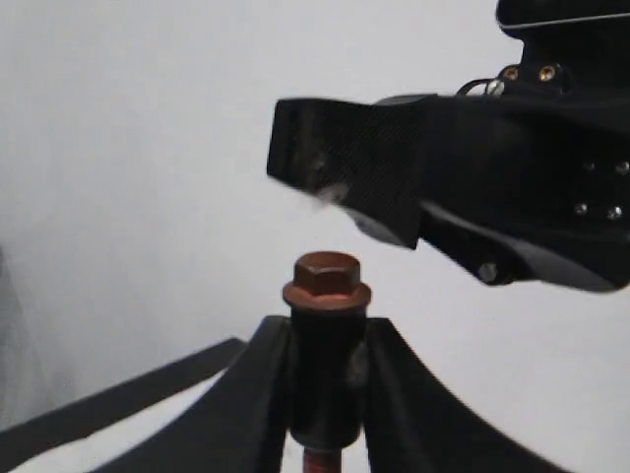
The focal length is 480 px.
Which is nearer in depth, pixel 413,120 or pixel 406,456? Pixel 406,456 is the nearer one.
Tell me whether pixel 517,182 is closer to the camera than pixel 326,398. Answer yes or no. No.
What's the z-distance of pixel 333,267 from the camera? Give it in centimeters. Looks like 10.2 centimeters.
As seen in the photo, which lies farther from the camera: pixel 220,434 or pixel 328,446? Pixel 328,446 is further.
how far is pixel 333,267 from pixel 220,434 in real life
Give it in centimeters. ~4.2 centimeters
